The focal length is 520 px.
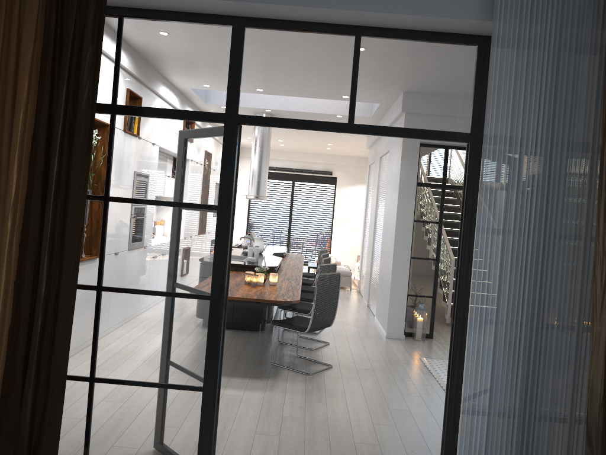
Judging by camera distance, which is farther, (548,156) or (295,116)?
(295,116)

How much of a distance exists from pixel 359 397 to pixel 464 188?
8.34ft

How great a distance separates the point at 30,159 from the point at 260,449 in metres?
2.34

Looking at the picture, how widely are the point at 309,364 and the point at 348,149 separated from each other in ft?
29.6

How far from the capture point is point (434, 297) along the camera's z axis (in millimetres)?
7321

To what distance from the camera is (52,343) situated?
8.70 feet

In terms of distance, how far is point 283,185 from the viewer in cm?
1572

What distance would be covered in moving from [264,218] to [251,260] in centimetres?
877

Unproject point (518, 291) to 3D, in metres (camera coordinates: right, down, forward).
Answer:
(1.10, 0.40, 2.69)

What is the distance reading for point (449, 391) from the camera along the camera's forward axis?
9.73 ft

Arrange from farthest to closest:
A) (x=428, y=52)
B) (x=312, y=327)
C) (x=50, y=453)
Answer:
(x=312, y=327)
(x=428, y=52)
(x=50, y=453)

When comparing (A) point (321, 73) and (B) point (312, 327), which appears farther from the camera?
(B) point (312, 327)

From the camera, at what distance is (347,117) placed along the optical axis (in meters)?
2.97

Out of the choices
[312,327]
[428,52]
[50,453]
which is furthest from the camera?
[312,327]

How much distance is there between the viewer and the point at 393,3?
2748 millimetres

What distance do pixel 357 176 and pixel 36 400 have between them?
13.4m

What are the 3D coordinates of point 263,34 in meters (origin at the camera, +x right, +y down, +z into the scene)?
(-0.23, -1.02, 2.98)

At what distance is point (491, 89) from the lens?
8.86ft

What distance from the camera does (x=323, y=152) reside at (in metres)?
15.1

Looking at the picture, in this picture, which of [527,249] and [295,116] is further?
[295,116]

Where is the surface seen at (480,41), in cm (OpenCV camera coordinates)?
(100, -97, 295)

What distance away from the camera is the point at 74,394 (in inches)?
118

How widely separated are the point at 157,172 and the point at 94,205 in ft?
1.33
